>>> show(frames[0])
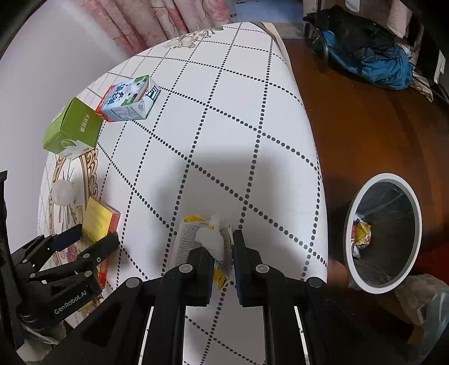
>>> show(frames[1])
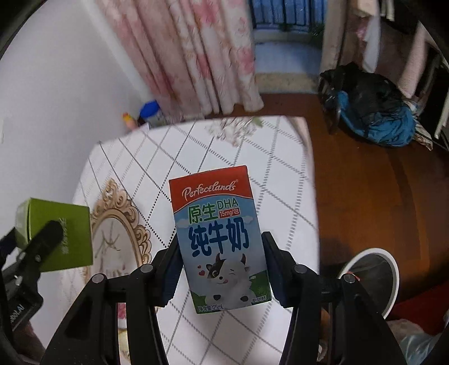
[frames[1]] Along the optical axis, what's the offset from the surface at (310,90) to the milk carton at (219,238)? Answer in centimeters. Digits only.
-85.0

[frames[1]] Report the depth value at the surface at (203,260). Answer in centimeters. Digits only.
9.0

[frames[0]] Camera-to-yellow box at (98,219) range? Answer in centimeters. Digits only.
15.5

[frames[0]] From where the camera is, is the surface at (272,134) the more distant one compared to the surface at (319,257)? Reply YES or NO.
YES.

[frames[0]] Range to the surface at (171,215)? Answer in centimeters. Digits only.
14.5

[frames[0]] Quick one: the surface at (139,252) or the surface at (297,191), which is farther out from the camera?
surface at (139,252)

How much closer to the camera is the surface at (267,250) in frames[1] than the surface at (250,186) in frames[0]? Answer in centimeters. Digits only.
4.1

